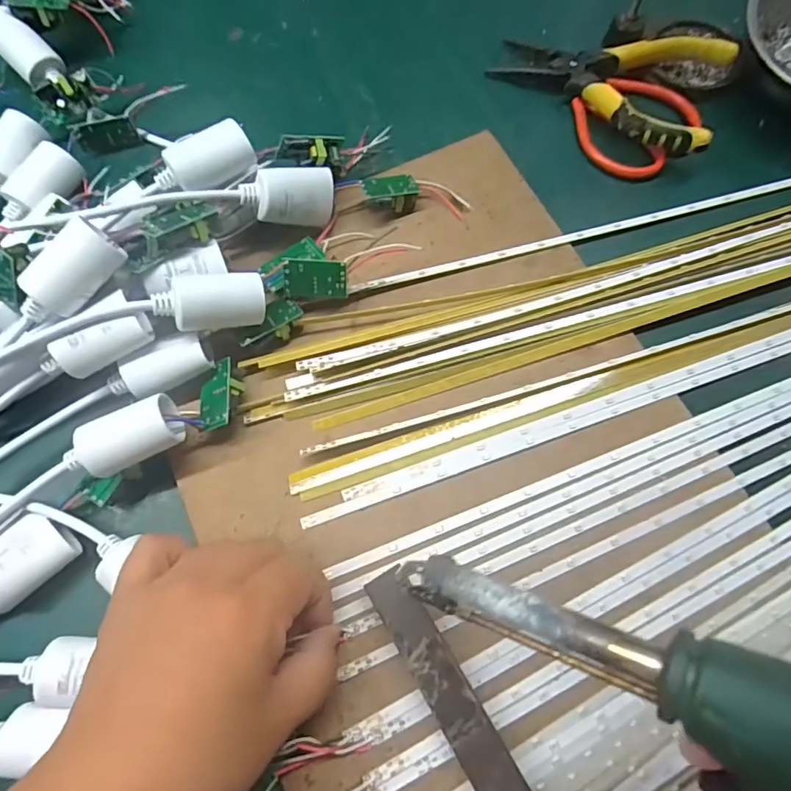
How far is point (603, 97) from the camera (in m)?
0.339
